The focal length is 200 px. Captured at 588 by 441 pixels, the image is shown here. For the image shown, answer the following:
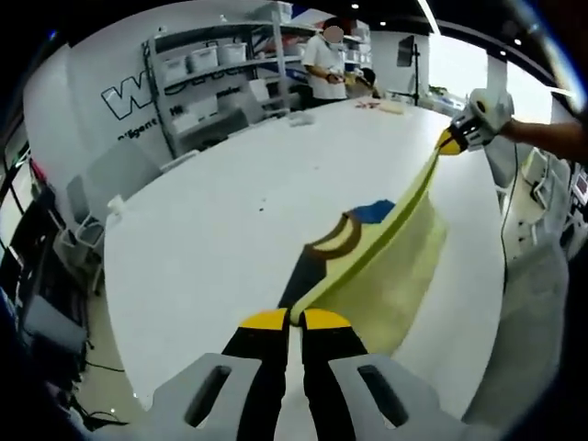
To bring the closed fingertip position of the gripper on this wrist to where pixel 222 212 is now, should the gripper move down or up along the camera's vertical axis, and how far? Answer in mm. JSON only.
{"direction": "up", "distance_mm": 69}

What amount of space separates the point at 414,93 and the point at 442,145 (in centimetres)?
207.4

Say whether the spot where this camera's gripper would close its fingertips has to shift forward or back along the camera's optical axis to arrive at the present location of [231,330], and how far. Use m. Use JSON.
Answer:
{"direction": "forward", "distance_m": 0.134}

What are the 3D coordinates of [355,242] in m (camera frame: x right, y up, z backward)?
(0.108, -0.042, -0.357)

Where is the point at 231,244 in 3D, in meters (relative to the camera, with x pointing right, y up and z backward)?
(-0.136, -0.051, -0.387)

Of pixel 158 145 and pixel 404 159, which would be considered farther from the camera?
pixel 158 145

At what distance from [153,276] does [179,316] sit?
0.14 m

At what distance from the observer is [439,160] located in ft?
1.93

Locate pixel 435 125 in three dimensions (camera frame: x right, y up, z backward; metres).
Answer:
(0.916, 0.628, -0.941)

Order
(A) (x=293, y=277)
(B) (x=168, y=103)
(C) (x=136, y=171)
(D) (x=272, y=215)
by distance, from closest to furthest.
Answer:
(A) (x=293, y=277)
(D) (x=272, y=215)
(C) (x=136, y=171)
(B) (x=168, y=103)

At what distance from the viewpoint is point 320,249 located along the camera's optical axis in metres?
0.36

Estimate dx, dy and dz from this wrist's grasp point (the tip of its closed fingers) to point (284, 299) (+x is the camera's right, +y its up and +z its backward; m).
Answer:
(-0.019, -0.074, -0.163)

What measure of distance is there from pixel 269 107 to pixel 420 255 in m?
2.63

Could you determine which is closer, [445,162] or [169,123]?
[445,162]

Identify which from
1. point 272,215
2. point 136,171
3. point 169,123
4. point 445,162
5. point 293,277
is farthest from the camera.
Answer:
point 169,123

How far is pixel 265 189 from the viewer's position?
0.52 m

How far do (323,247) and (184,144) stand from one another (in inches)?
92.25

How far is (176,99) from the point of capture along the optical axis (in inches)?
66.94

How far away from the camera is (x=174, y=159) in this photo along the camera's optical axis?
201.5 cm

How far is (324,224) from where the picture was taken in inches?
15.89

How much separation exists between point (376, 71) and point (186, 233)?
545.2cm

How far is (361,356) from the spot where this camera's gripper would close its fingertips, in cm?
7.2

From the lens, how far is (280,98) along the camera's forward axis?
2.15 m

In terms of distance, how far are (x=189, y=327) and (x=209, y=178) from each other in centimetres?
49.3

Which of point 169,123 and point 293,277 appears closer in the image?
point 293,277

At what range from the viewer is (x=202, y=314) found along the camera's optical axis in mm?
278

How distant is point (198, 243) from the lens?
399mm
